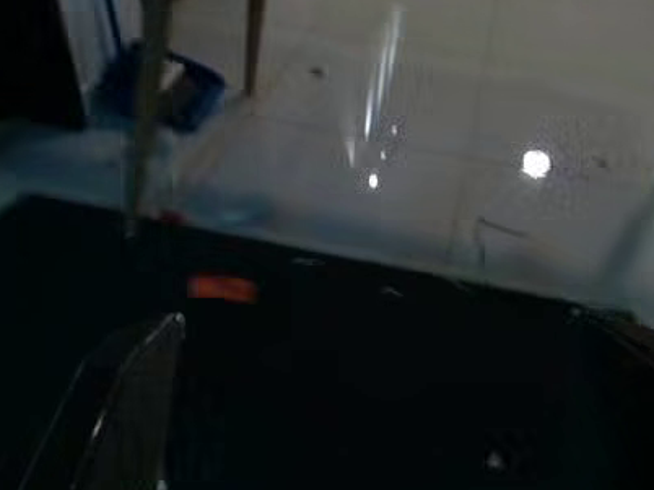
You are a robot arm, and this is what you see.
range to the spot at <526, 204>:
4.4 feet
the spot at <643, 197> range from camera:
4.5 feet
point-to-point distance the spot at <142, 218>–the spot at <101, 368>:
4.0 feet
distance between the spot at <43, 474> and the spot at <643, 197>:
4.9 feet
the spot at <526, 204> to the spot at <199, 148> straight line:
2.3 feet
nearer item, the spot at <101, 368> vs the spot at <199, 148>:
the spot at <101, 368>
